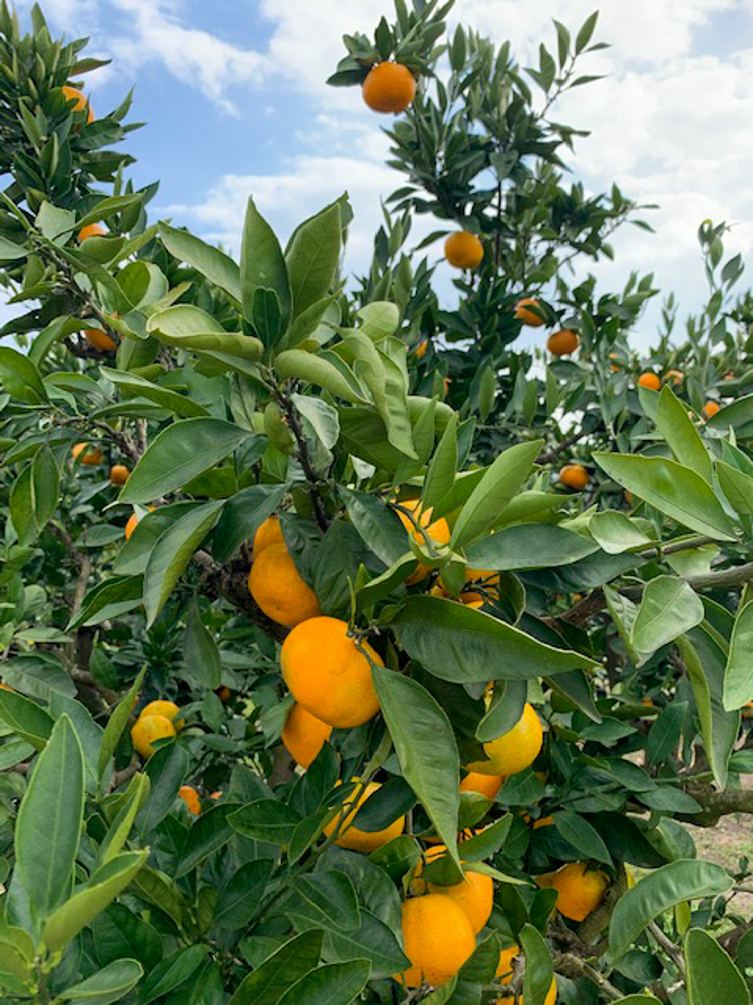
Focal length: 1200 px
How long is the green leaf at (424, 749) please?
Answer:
10.7 centimeters
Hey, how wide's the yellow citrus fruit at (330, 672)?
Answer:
6.5 centimeters
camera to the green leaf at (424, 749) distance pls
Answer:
62.3 centimeters
